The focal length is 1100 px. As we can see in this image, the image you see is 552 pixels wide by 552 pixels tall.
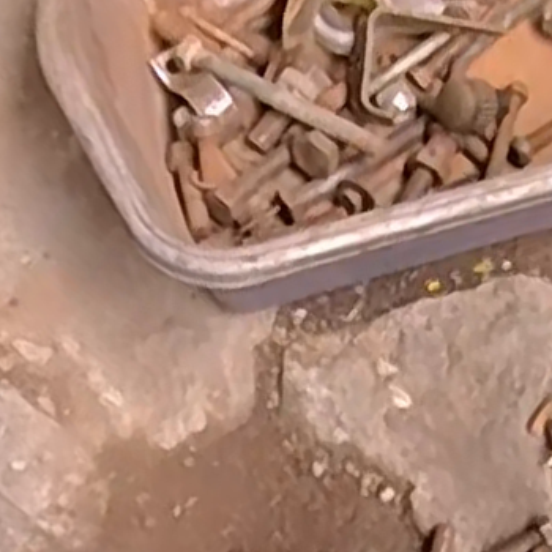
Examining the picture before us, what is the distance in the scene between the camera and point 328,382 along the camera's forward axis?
547 mm

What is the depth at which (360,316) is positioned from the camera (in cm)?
57.3

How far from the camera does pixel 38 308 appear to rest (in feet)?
1.943

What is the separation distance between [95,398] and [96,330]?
0.037m

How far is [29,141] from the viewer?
2.094 ft

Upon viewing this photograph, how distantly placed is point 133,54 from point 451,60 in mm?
173

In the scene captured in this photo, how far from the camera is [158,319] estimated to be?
1.907ft

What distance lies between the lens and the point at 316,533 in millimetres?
528

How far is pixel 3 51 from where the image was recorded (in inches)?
26.25

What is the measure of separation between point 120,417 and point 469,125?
233mm

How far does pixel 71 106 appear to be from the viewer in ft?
1.611

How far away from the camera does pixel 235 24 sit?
24.79 inches

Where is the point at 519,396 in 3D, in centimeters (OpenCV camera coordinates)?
(11.9, 5.9, 53.0)

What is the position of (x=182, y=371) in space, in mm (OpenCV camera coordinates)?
(-48, 49, 567)

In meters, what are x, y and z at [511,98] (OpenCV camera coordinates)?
(0.129, -0.097, 0.594)
